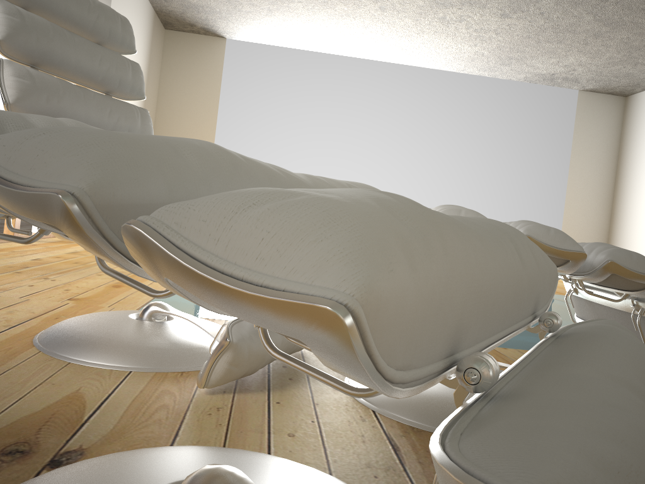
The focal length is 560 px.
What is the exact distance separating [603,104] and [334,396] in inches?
289

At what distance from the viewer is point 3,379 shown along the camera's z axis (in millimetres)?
1073

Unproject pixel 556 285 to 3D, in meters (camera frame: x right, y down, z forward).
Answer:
(0.28, 0.07, 0.66)

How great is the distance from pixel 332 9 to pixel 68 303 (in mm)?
4451

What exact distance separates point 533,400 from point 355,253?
0.14 meters

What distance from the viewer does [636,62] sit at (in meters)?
5.98

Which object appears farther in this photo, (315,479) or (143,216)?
(315,479)

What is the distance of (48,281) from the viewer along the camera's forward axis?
2261 mm

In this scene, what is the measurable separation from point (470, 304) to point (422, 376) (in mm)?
78

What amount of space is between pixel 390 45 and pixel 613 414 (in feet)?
21.3

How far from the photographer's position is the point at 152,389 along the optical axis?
1112 mm

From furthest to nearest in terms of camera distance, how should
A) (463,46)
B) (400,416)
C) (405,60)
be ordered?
(405,60) → (463,46) → (400,416)

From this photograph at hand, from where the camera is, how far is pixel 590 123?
7285 millimetres

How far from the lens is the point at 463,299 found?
0.32 m

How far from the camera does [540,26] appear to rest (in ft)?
17.4

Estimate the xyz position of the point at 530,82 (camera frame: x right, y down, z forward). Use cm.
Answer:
(267, -183, 716)

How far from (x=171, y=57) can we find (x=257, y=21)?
4.39 ft

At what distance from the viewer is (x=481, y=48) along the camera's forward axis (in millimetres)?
6102

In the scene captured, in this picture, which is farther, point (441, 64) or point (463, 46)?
point (441, 64)

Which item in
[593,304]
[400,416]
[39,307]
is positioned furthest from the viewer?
[39,307]

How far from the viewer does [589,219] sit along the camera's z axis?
731 centimetres

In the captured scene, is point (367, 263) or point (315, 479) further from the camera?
point (315, 479)

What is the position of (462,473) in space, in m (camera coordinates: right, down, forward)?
(0.05, 0.08, 0.19)
